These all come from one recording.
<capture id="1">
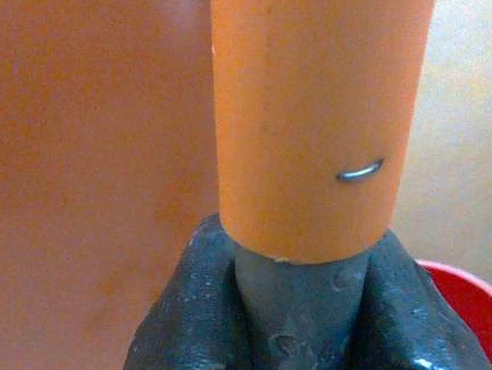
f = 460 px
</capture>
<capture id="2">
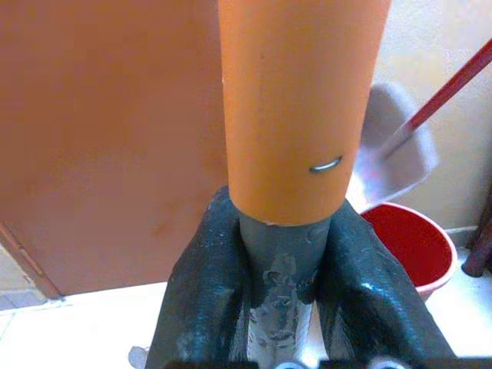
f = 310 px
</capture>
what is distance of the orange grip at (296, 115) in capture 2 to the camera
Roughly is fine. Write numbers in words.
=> fifty-seven millimetres
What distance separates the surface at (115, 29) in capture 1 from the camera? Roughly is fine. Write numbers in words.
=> five hundred eighty-eight millimetres
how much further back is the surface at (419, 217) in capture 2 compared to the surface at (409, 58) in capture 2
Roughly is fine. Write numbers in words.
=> one hundred twenty-three millimetres
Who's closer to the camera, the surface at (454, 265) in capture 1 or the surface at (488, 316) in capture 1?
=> the surface at (488, 316) in capture 1
